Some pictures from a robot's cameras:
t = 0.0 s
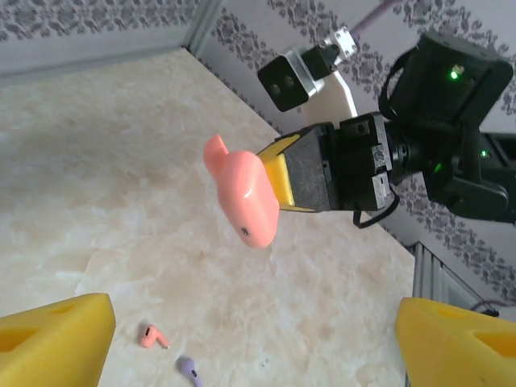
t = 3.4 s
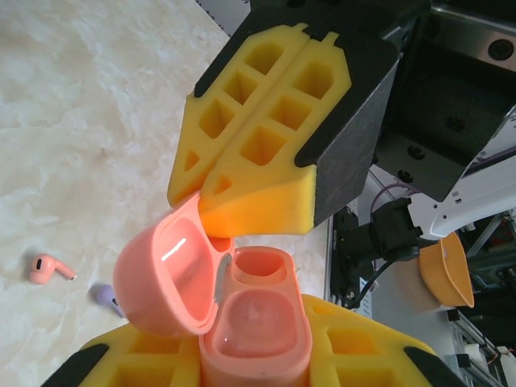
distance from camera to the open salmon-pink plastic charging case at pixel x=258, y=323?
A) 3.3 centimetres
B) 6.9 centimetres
B
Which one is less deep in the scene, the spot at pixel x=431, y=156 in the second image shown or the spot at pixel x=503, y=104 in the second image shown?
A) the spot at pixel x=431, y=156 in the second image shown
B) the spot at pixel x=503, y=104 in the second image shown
B
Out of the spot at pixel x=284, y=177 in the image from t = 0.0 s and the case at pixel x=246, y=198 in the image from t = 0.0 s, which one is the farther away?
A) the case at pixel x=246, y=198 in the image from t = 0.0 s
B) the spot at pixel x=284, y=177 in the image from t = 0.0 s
B
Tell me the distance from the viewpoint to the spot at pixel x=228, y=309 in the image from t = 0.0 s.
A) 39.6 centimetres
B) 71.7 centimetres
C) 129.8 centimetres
A
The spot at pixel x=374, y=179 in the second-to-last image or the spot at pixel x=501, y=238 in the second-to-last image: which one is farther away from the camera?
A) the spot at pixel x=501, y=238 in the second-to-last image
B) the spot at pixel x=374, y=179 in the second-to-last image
A
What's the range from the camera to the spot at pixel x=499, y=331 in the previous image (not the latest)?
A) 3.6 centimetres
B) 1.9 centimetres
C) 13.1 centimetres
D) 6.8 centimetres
D
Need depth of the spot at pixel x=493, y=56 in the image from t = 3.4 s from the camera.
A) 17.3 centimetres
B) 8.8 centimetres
B
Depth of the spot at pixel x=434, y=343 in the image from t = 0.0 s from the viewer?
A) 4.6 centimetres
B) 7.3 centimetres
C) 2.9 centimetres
B
